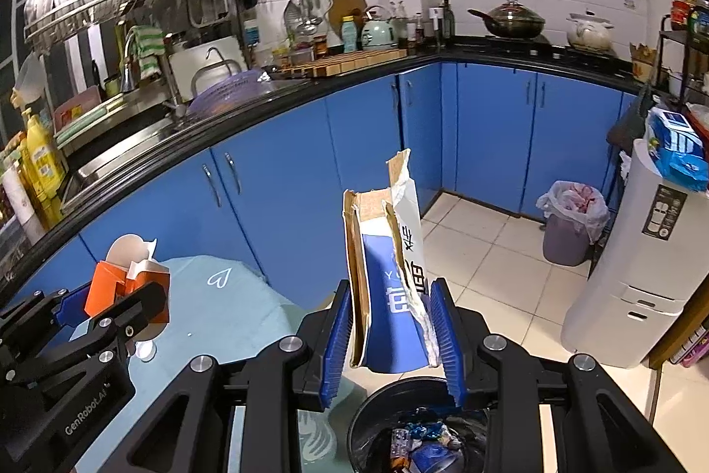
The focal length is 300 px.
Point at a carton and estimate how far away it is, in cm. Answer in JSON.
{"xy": [393, 339], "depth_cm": 10.4}
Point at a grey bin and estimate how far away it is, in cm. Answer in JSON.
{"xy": [565, 245], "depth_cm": 108.5}
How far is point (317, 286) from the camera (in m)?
1.021
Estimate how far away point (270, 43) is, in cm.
105.6
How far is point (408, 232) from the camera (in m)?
0.112
